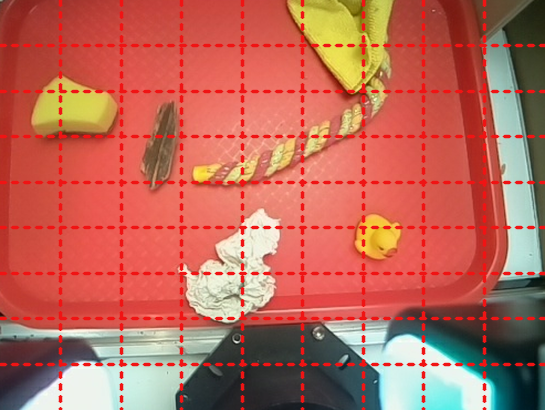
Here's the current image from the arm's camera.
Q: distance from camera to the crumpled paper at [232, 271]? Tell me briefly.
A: I'd estimate 0.266 meters.
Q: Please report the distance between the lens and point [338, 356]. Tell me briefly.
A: 0.263 meters from the camera.
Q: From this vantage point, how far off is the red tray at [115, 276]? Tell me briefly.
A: Maybe 0.281 meters.
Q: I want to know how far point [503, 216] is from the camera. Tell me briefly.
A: 0.294 meters from the camera.
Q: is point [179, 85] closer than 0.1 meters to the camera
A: No.
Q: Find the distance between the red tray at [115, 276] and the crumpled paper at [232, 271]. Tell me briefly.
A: Best guess: 0.098 meters.
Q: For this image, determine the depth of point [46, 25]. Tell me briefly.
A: Approximately 0.301 meters.
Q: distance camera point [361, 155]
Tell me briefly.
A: Its depth is about 0.306 meters.
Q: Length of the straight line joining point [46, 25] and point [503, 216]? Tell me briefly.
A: Around 0.421 meters, point to point.
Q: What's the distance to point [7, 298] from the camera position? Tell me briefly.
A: Point [7, 298] sits about 0.264 meters away.
